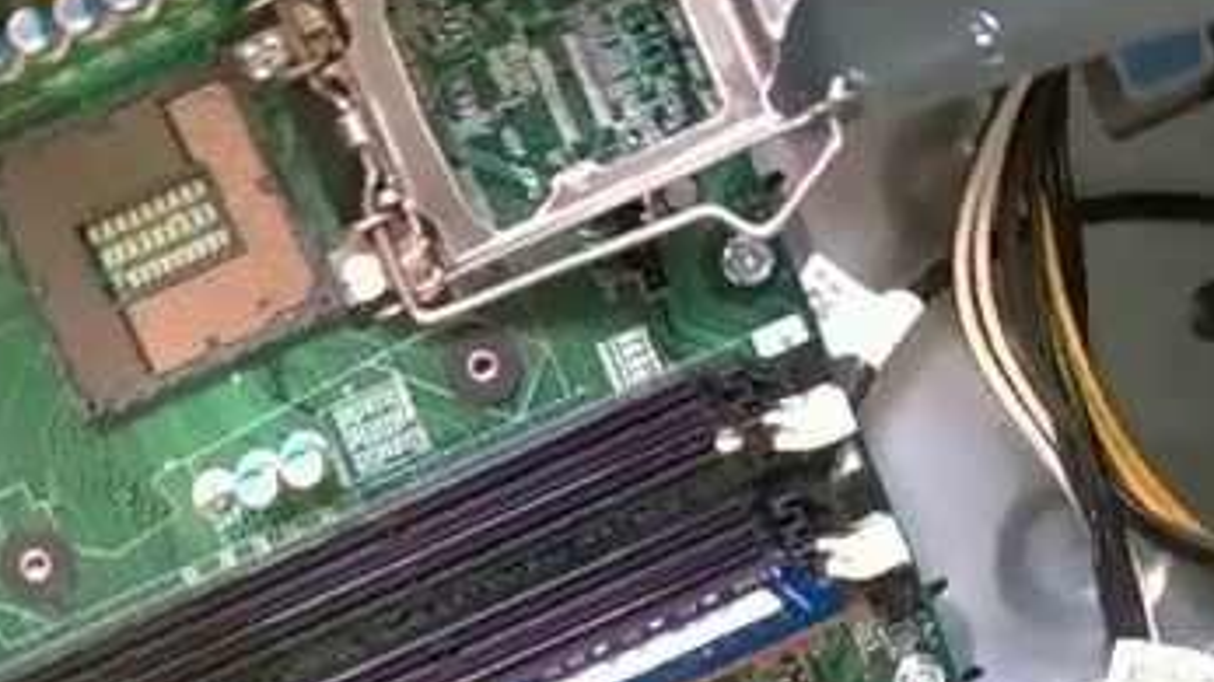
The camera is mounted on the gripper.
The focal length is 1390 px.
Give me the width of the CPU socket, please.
I'd estimate 39 millimetres.
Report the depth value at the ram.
It's 192 millimetres away.
